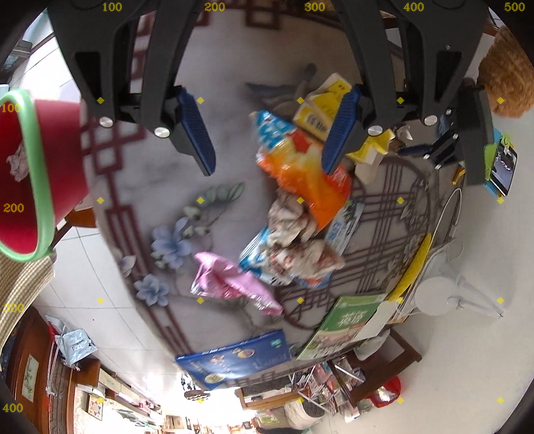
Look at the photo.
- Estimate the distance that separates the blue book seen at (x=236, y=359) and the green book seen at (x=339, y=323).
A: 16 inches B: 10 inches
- B
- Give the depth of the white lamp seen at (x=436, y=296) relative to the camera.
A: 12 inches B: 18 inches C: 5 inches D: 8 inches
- B
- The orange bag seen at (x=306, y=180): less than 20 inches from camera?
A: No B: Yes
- B
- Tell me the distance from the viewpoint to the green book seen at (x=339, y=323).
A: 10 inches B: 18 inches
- B
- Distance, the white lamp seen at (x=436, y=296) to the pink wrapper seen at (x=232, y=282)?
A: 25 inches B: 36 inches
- A
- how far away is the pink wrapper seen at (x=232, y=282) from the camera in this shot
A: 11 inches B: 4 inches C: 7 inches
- A
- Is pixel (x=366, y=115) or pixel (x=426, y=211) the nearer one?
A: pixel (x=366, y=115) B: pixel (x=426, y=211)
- A
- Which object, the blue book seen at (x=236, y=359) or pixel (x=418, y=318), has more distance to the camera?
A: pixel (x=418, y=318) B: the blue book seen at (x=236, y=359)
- A
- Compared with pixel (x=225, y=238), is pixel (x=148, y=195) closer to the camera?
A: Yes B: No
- A
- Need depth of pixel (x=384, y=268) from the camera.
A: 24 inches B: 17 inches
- B
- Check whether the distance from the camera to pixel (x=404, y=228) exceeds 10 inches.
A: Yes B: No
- A
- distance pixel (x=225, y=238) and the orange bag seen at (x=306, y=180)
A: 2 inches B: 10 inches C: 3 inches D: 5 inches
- D
